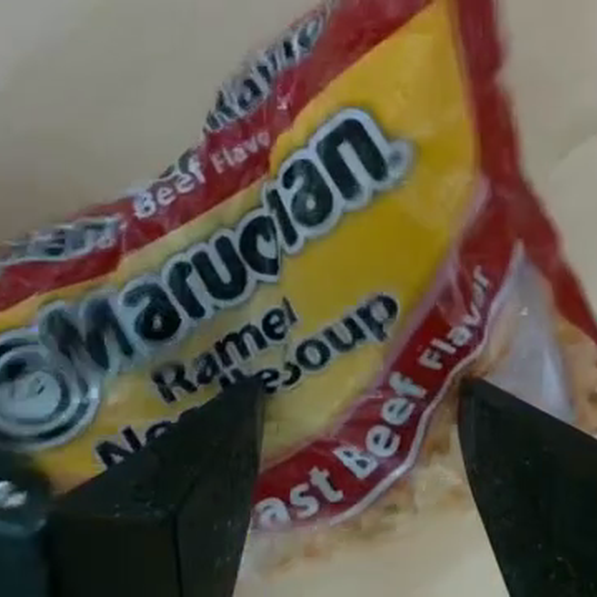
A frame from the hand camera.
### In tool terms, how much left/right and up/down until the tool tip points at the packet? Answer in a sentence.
Move 6 mm left and 28 mm up.

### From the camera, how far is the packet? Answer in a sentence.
I'd say 102 mm.

